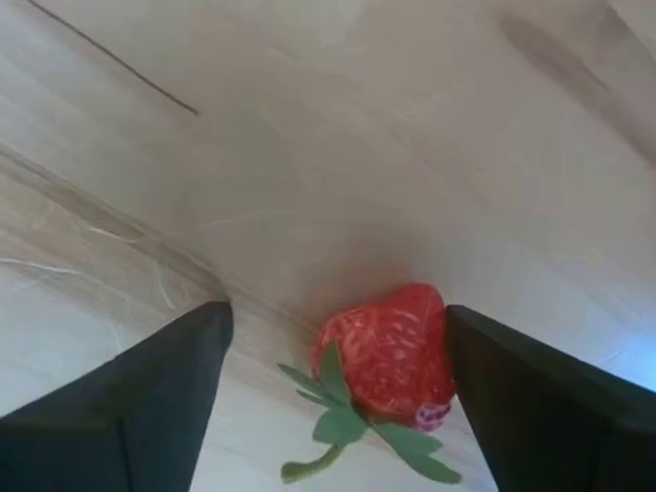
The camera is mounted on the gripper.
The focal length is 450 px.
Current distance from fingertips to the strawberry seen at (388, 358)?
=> About 0.016 metres.
